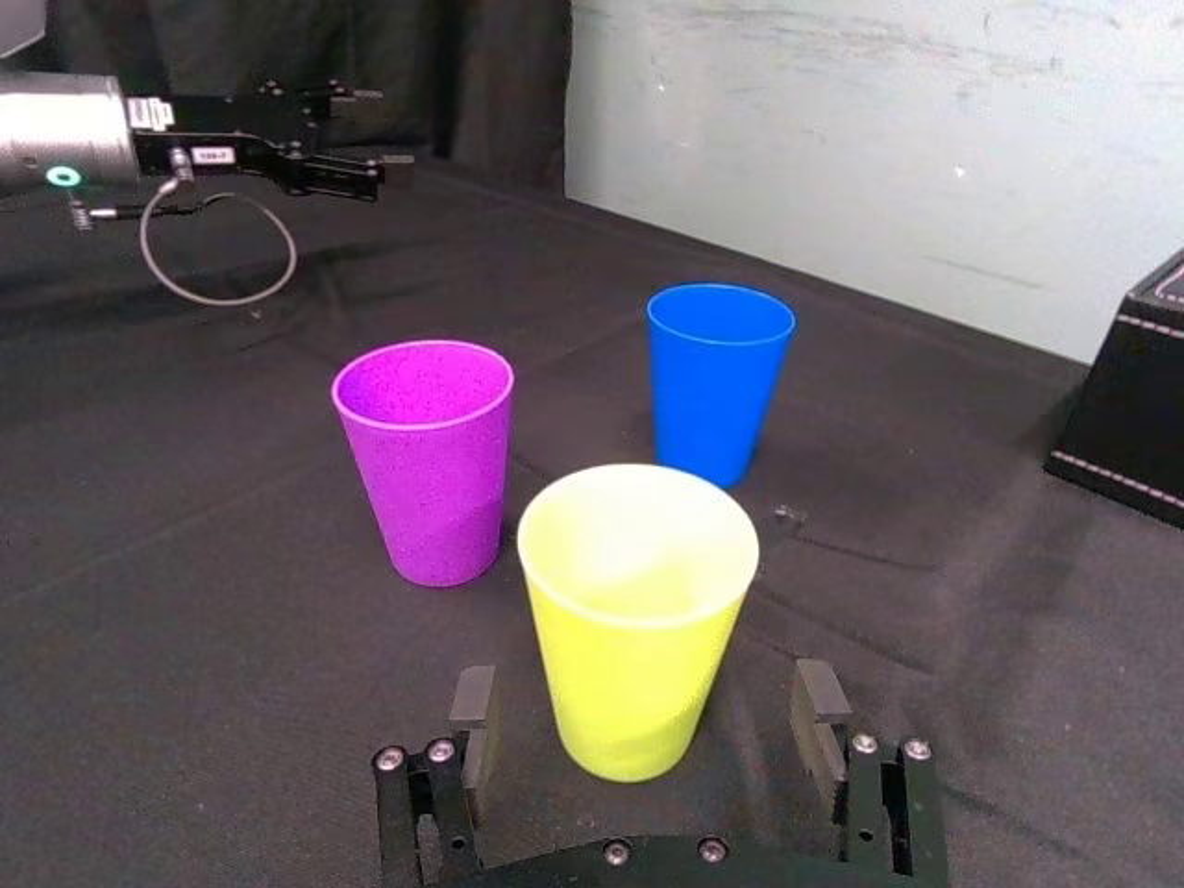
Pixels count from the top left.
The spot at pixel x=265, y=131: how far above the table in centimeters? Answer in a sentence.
It's 11.9 cm up.
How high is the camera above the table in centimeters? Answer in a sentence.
The camera is at 21.0 cm.
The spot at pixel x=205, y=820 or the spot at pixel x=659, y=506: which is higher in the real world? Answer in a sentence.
It's the spot at pixel x=659, y=506.
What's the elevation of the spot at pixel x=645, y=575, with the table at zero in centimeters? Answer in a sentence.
It's 4.8 cm up.
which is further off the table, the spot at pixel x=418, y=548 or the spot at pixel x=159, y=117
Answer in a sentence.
The spot at pixel x=159, y=117 is higher.
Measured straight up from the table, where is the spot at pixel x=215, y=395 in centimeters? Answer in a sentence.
It's 0.0 cm up.
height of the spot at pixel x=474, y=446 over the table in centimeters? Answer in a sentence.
It's 6.9 cm up.
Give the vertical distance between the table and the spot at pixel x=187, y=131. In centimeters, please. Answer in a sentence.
It's 12.2 cm up.
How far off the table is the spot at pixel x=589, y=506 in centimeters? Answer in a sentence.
Its height is 7.3 cm.
